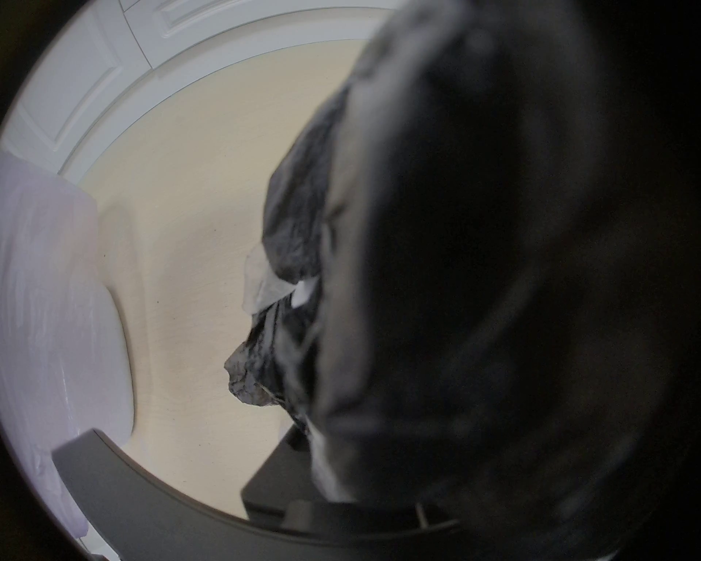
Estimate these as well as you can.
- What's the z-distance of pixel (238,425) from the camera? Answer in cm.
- Estimated at 9.5 centimeters.
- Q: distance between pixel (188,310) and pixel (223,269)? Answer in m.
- Somewhere around 0.042 meters.
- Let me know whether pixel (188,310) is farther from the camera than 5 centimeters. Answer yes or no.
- yes
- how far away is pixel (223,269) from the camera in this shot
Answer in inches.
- The camera is 4.7 inches from pixel (223,269).
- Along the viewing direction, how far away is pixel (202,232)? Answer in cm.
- I'd estimate 12.4 centimeters.
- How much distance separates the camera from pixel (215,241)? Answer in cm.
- Estimated at 12.3 centimeters.
